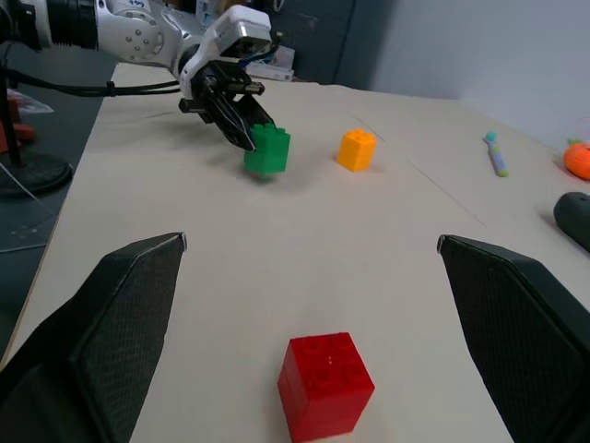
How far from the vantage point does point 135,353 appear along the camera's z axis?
68mm

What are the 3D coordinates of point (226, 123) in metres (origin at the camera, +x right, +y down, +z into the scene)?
(-0.063, -0.092, 0.350)

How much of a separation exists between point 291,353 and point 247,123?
0.25 m

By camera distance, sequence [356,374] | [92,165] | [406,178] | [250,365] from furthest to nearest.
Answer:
1. [406,178]
2. [92,165]
3. [250,365]
4. [356,374]

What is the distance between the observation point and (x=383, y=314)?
243 mm

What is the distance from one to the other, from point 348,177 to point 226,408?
29.6 centimetres

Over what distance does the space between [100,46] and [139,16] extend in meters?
0.05

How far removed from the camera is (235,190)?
340 millimetres

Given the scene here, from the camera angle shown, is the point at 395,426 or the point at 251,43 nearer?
the point at 395,426

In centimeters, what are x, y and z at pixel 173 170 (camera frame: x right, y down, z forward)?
(-11.3, -4.7, 34.8)

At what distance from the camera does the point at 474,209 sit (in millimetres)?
409

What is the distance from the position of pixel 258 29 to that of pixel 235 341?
0.27 m

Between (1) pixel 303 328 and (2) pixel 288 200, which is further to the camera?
(2) pixel 288 200

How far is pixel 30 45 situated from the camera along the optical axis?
1.100 feet

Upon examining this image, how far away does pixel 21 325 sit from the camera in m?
0.19

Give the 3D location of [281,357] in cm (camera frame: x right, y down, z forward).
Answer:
(-0.6, 7.6, 20.1)

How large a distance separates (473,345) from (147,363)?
0.235 feet

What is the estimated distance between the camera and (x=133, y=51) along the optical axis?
363 mm

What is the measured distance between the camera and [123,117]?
1.418 feet

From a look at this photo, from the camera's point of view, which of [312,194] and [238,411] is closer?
[238,411]

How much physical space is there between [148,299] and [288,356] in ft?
0.35

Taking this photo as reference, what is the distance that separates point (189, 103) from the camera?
1.202 ft

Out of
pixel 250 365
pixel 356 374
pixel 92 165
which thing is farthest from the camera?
pixel 92 165
